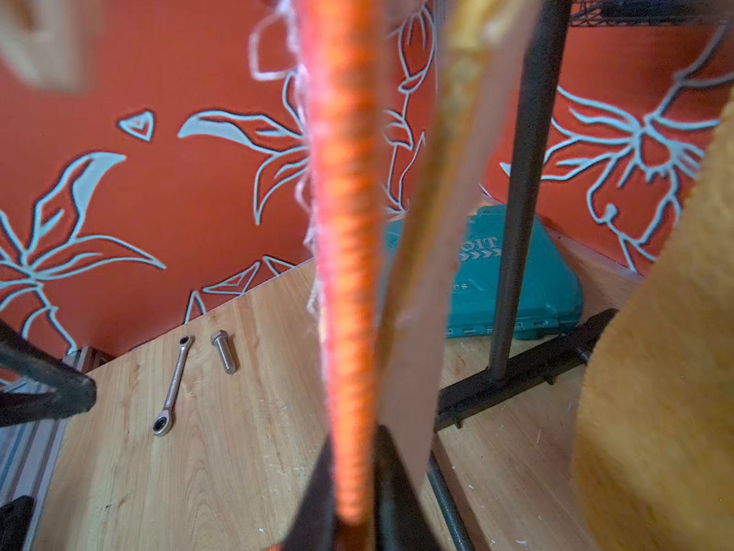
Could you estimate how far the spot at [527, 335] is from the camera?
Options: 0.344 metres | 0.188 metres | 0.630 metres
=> 0.344 metres
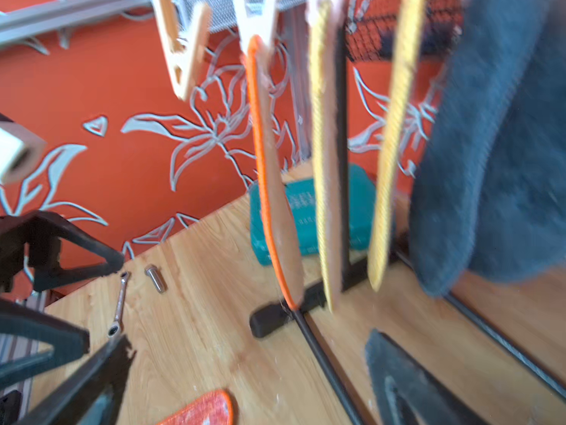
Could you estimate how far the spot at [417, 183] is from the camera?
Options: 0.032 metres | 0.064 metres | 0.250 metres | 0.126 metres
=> 0.250 metres
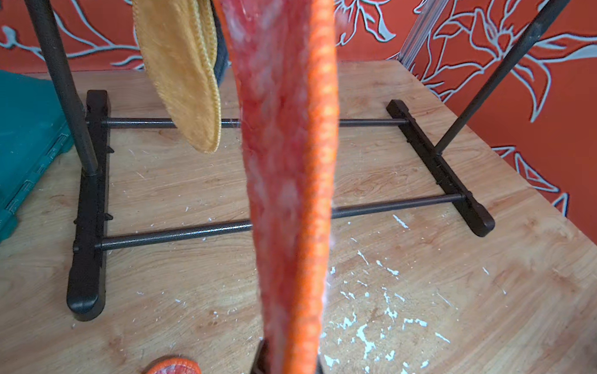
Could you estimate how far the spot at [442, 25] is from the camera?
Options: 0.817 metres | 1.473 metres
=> 0.817 metres
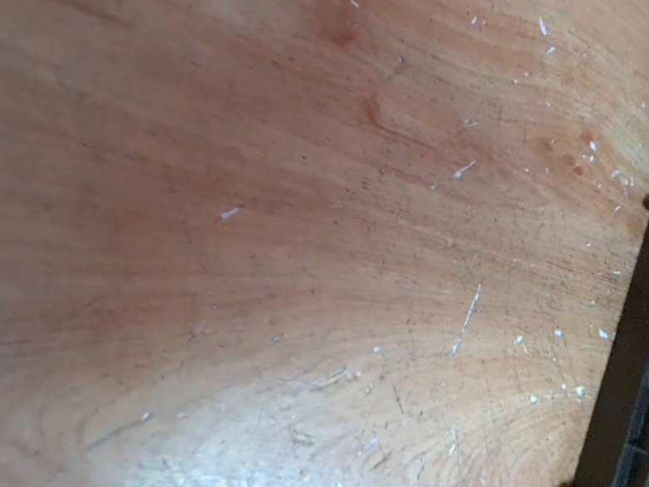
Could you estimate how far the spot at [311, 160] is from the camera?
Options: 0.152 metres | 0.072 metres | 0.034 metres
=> 0.152 metres
